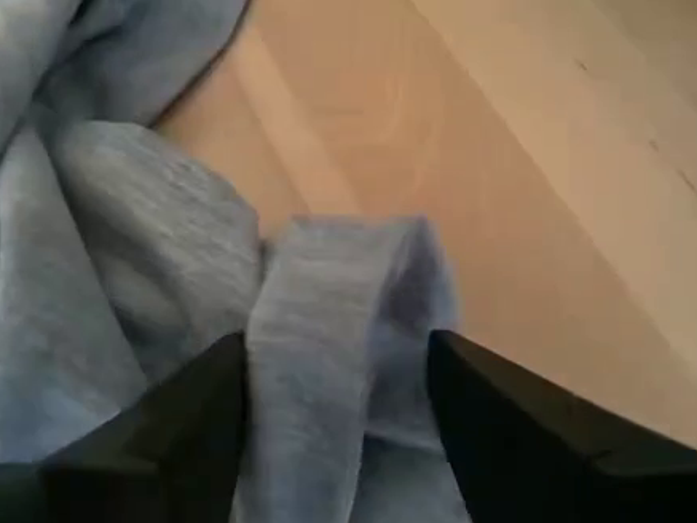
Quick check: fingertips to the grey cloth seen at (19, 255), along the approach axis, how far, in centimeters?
Roughly 1.8 centimeters ahead of the tips.
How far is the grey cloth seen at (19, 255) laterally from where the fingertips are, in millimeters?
It comes to 72 millimeters to the left.
